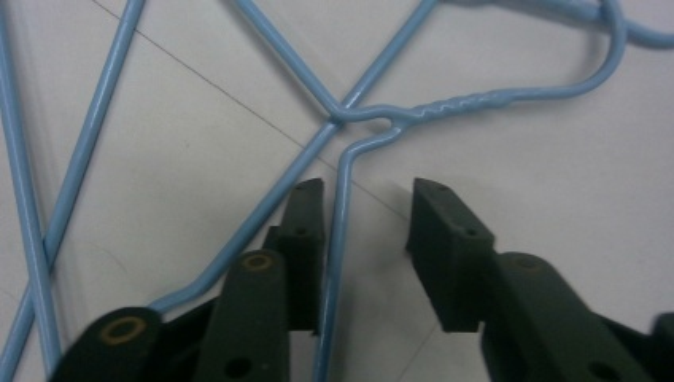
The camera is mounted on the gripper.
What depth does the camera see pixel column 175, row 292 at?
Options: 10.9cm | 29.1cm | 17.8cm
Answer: 10.9cm
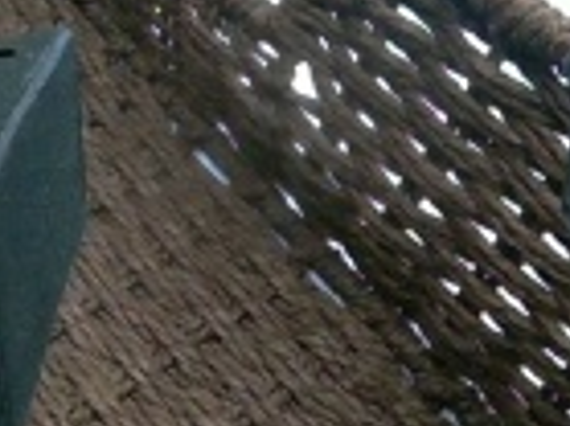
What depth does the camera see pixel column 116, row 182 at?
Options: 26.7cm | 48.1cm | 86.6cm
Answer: 26.7cm
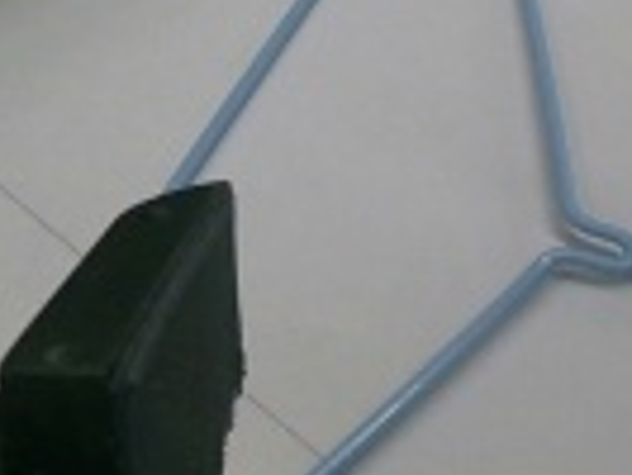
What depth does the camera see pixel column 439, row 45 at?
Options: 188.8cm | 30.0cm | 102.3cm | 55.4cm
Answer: 30.0cm
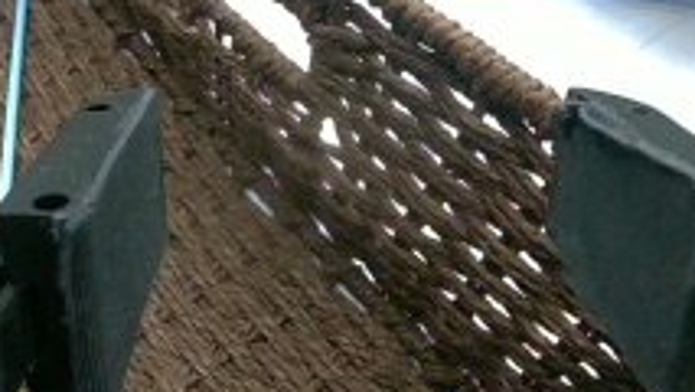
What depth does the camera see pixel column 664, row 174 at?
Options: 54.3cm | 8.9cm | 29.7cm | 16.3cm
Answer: 8.9cm
